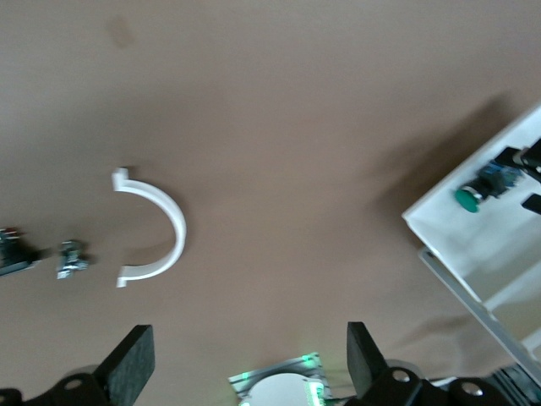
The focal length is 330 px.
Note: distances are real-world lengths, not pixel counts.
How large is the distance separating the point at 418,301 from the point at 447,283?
5.72 inches

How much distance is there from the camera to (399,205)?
532 mm

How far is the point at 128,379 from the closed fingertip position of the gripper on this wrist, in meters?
0.061

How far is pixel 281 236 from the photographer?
52.8cm

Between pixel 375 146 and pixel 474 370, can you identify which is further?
pixel 474 370

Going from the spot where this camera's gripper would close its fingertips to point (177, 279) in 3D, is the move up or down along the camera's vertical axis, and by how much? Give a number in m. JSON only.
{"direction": "down", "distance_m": 0.058}

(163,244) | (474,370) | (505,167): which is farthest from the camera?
(474,370)

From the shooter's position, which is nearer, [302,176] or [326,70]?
[326,70]

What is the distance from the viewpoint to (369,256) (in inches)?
22.57

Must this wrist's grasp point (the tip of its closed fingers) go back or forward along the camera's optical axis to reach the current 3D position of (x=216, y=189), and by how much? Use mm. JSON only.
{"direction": "forward", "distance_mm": 310}

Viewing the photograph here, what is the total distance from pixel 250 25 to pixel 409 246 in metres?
0.434

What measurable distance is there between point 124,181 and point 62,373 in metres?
0.422

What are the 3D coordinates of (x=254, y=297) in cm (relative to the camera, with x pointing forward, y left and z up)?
(58.0, 3.4, -16.0)

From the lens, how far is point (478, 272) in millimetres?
493

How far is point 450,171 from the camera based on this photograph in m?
0.516

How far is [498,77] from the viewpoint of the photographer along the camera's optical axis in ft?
1.497

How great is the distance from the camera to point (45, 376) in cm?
59.5

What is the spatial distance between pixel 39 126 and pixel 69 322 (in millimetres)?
334

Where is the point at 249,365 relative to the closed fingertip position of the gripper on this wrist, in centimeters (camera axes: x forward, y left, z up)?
(49.9, 3.7, -26.1)

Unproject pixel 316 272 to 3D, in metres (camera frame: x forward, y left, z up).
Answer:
(0.574, -0.076, -0.116)

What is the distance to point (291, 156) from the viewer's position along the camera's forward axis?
1.531ft

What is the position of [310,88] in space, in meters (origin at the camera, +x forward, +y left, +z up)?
(0.427, -0.049, 0.154)

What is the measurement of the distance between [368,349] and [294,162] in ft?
1.212

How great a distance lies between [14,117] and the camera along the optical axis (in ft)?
1.288

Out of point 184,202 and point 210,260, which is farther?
point 210,260

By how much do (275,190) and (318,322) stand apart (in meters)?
0.299

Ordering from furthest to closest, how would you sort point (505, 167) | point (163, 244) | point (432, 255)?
1. point (432, 255)
2. point (163, 244)
3. point (505, 167)
